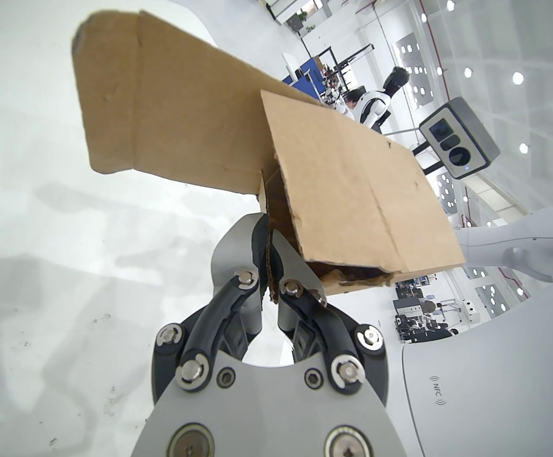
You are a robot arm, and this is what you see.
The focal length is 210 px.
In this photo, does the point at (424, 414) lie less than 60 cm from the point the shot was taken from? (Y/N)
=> Y.
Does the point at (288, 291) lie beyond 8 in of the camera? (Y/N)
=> N.
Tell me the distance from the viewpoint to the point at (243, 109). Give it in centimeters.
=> The point at (243, 109) sits about 11.9 cm away.
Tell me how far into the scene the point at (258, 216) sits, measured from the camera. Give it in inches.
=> Roughly 4.9 in from the viewpoint.
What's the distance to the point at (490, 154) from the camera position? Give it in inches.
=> That's 6.3 in.
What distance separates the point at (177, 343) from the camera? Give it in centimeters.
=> The depth is 6.9 cm.
